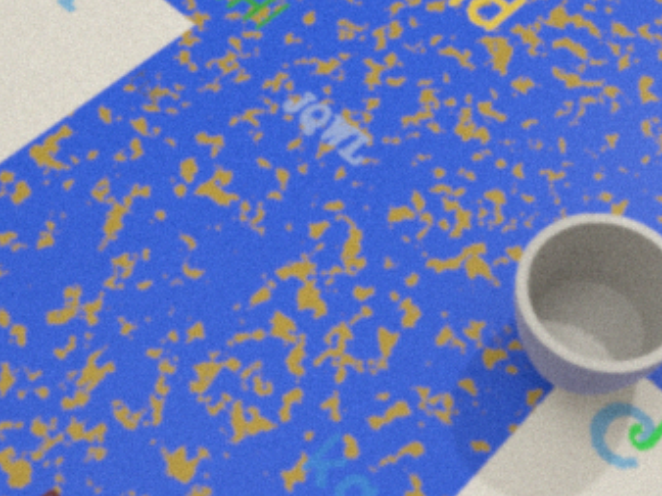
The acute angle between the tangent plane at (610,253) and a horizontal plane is 80 deg.
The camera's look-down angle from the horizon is 60 deg.
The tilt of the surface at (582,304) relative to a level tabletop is 0 deg.
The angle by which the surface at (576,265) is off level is 77 deg.
